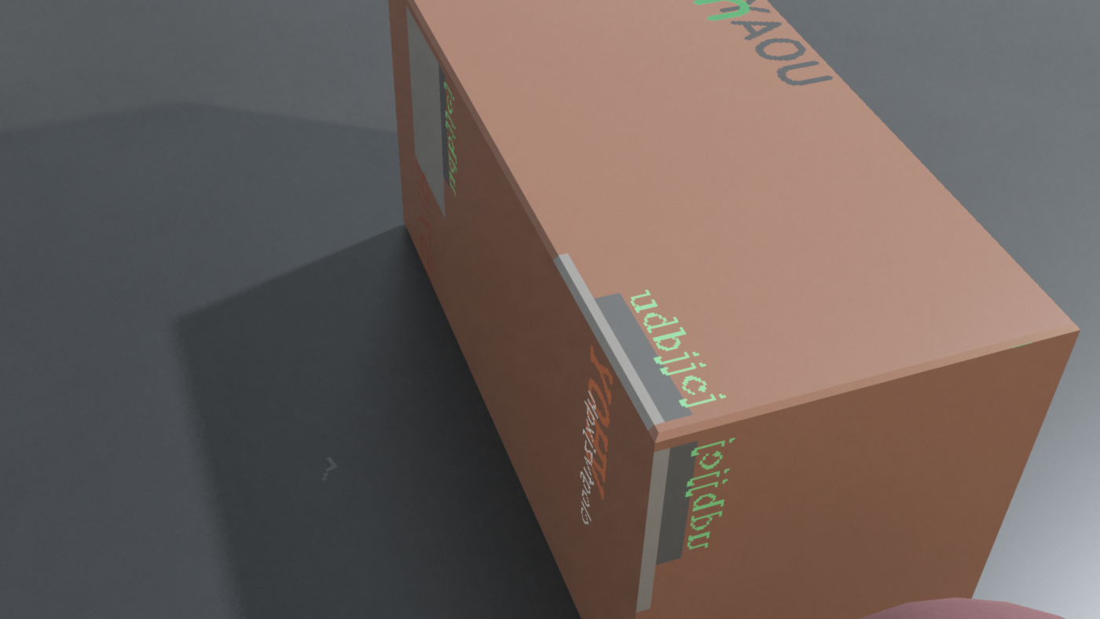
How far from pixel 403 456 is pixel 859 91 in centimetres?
16.7

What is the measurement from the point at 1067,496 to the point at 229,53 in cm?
23.4

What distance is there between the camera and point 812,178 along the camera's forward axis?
203 mm

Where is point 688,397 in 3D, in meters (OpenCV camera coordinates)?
(0.018, 0.011, 0.168)

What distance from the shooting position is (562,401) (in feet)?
0.656

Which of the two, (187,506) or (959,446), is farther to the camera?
(187,506)

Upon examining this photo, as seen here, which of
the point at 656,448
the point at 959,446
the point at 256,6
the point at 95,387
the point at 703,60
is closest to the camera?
the point at 656,448

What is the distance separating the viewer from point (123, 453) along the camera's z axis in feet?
0.804

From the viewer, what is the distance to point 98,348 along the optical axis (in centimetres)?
26.6

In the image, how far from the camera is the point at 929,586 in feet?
0.701

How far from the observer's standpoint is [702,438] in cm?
16.6

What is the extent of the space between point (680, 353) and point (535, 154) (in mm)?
48

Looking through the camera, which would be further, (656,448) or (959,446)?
(959,446)

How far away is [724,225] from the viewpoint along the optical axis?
194mm

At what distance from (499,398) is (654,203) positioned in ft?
0.200

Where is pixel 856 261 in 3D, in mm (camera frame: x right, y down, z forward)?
(44, -7, 188)

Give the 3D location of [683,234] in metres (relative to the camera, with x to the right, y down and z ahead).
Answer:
(0.020, -0.011, 0.192)

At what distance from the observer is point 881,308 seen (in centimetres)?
18.1

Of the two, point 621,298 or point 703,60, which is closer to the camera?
point 621,298

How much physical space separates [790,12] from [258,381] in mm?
194

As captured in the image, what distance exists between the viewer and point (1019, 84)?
34.5cm

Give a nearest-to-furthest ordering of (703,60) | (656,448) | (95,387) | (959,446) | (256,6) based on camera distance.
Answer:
(656,448), (959,446), (703,60), (95,387), (256,6)

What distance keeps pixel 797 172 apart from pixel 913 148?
131mm
